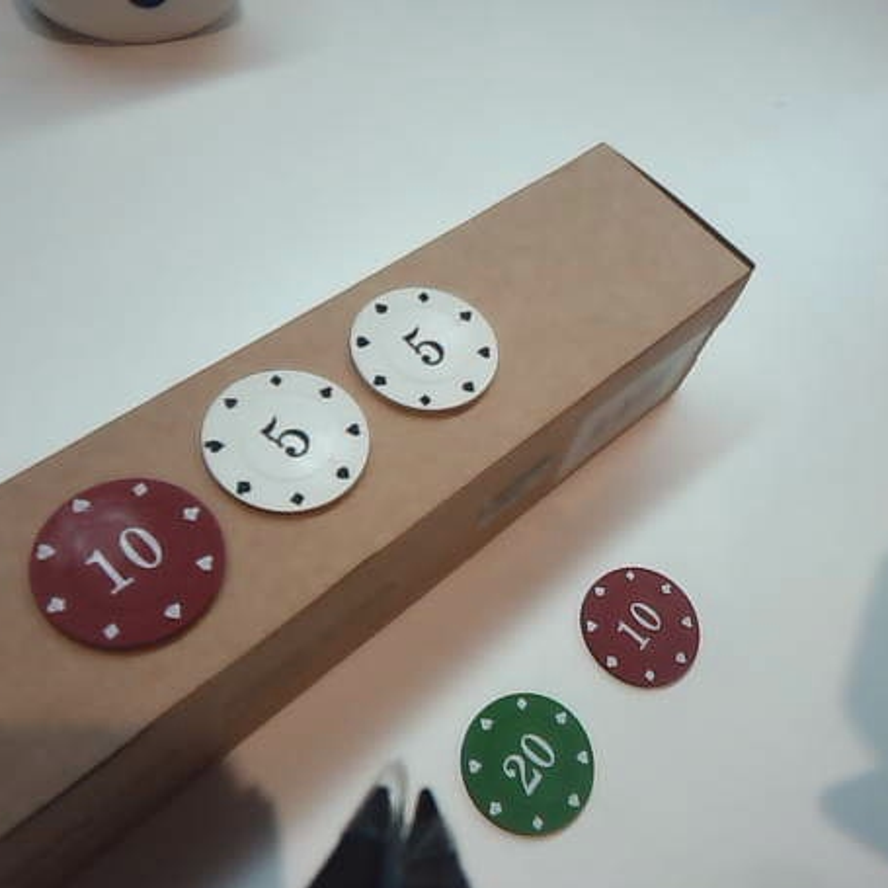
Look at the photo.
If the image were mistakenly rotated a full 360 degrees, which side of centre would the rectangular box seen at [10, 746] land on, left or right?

left

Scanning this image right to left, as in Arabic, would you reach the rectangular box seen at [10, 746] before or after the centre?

after

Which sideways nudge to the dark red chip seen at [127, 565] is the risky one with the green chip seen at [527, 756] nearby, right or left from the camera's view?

right

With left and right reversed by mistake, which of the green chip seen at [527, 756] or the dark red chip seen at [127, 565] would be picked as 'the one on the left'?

the green chip

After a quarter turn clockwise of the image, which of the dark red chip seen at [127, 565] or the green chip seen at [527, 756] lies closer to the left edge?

the green chip

